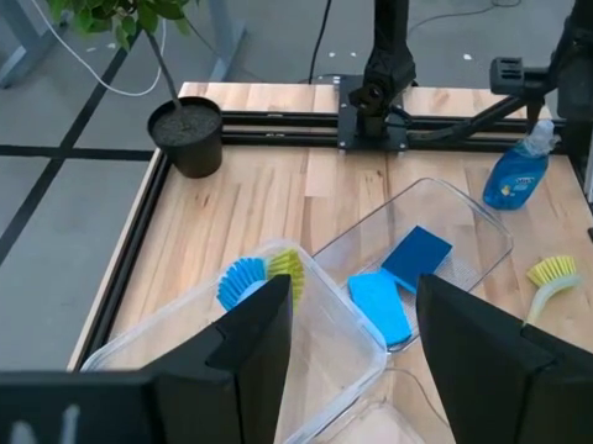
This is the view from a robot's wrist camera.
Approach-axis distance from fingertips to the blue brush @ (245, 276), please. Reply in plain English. Something like 10.6 inches.
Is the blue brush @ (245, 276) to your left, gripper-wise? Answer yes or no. yes
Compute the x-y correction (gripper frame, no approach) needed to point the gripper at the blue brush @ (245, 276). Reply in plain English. It's 3.5 inches left and 5.2 inches down.
